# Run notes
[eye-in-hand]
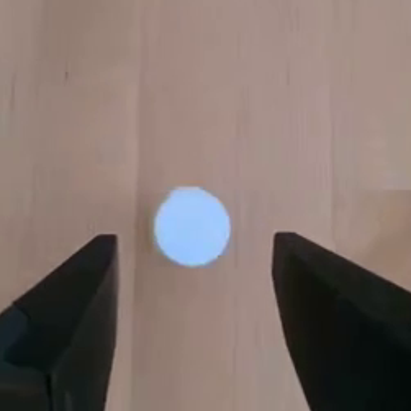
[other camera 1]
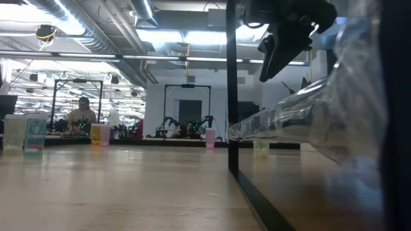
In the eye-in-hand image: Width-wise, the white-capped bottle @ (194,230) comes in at 2.7 cm.
